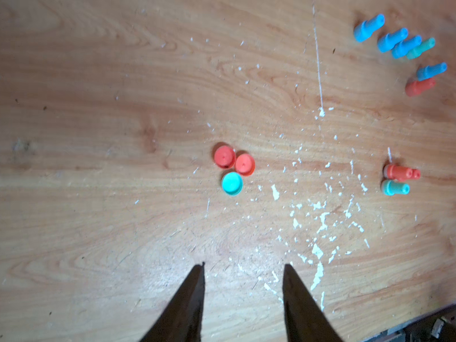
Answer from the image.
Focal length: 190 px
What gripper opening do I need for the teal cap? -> approximately 2.6 cm
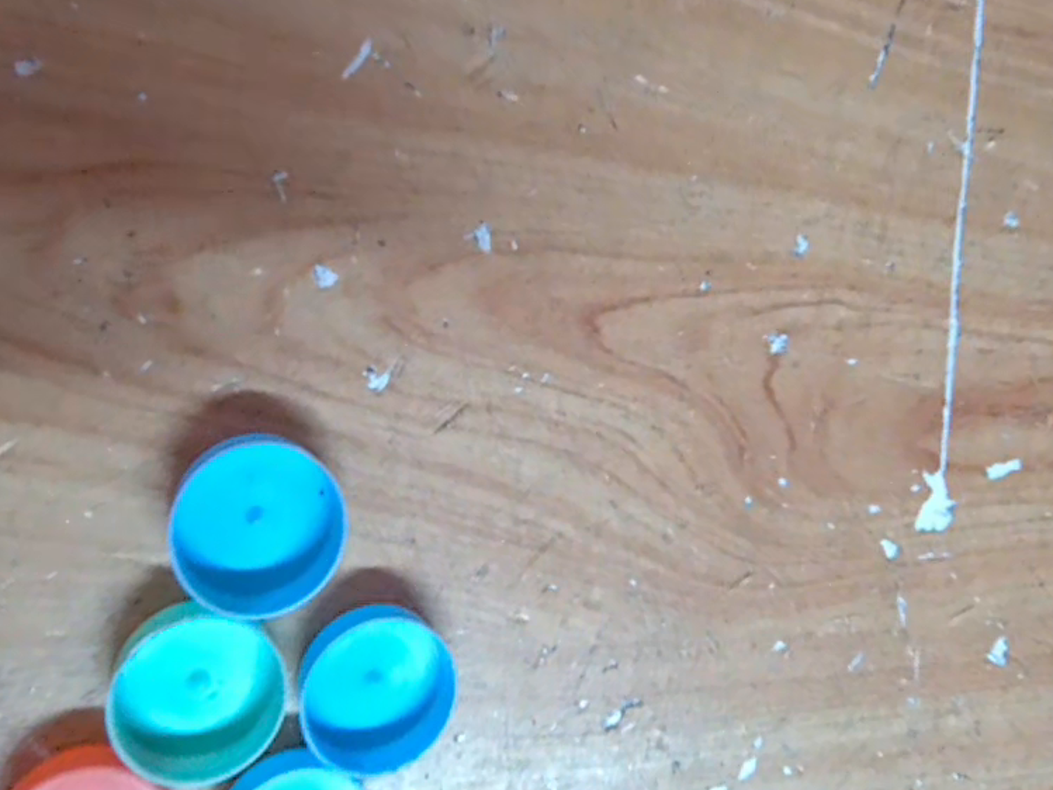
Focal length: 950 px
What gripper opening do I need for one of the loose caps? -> approximately 2.7 cm
